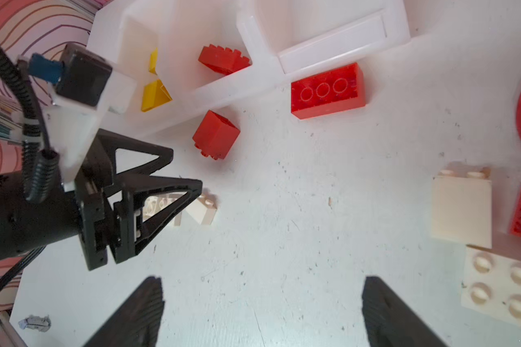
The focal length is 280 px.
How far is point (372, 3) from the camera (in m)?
0.263
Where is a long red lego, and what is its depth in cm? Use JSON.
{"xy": [329, 92], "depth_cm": 24.5}
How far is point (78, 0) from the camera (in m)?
0.742
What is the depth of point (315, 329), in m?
0.222
